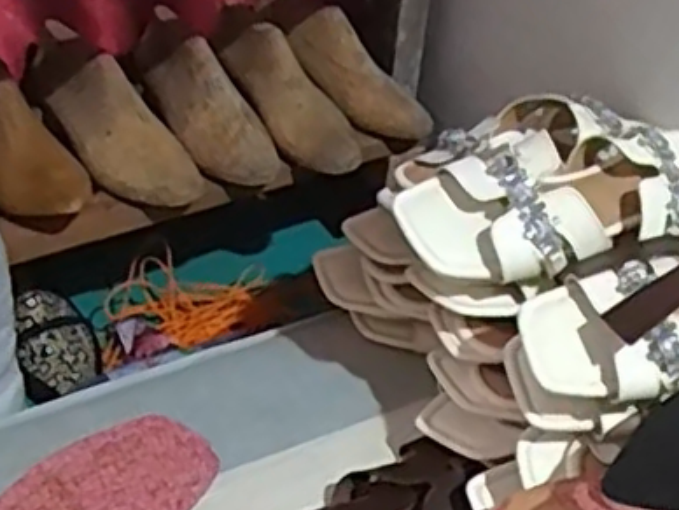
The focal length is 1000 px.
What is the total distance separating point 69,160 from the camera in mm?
823

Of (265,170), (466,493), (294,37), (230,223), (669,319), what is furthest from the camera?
(230,223)

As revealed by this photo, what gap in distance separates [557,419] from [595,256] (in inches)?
4.35

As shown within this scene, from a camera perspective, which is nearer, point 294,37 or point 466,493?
point 466,493

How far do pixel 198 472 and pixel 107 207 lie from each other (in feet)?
0.86

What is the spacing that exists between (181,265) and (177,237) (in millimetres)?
36

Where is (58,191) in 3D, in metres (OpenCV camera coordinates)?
(-0.221, -0.050, 0.788)

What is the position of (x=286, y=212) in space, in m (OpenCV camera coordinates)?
(-0.063, -0.050, 1.182)

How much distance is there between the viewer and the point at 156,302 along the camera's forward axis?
1.02m

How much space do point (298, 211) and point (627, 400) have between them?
64.7 cm

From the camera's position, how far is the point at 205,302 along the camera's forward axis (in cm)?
102.8

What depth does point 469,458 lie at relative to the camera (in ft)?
2.21

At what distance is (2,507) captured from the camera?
26.37 inches

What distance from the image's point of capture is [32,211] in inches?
31.37

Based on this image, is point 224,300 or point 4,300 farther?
point 224,300

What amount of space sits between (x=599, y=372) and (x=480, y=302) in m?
0.11

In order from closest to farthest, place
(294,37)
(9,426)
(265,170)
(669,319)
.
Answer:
1. (669,319)
2. (9,426)
3. (265,170)
4. (294,37)

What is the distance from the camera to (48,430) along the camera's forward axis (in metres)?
0.73

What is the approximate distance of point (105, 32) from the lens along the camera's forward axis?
1058mm

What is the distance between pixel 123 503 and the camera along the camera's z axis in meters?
0.68

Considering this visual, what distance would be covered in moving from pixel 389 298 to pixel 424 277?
92 mm

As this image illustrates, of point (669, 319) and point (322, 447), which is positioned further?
point (322, 447)

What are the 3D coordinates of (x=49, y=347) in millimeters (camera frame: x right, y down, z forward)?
(-272, 87, 940)
